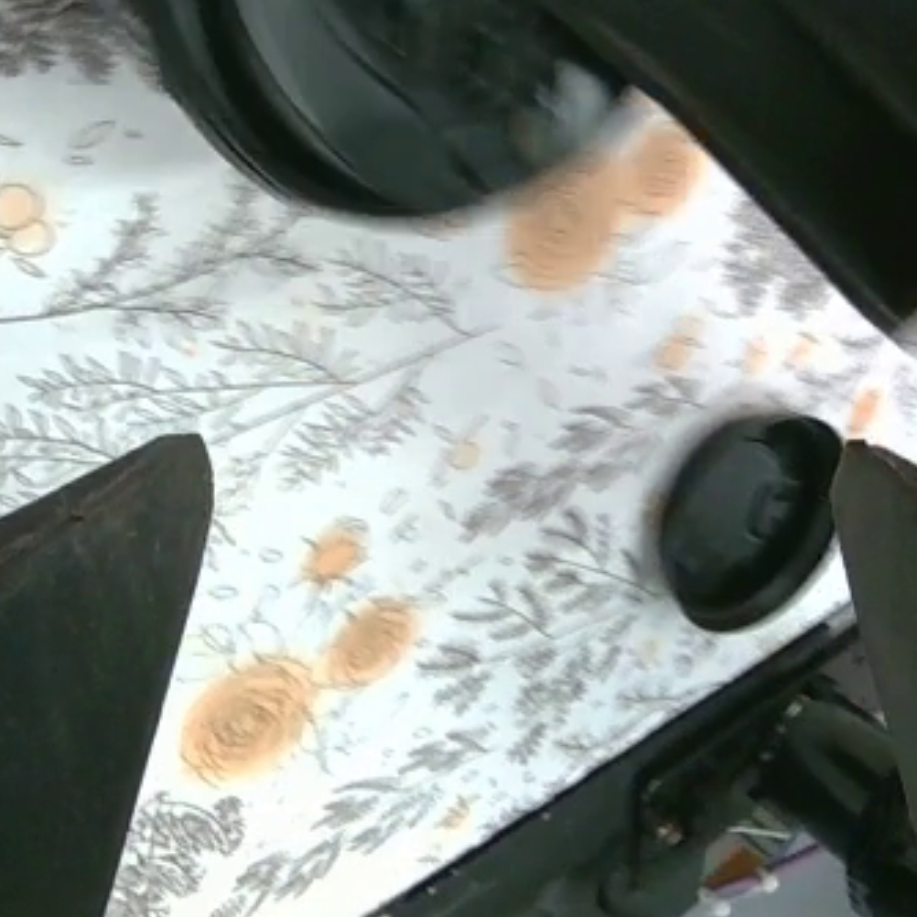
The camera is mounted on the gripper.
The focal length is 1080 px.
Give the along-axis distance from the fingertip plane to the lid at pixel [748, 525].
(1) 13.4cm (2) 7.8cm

1

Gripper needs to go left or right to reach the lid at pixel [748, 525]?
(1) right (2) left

1

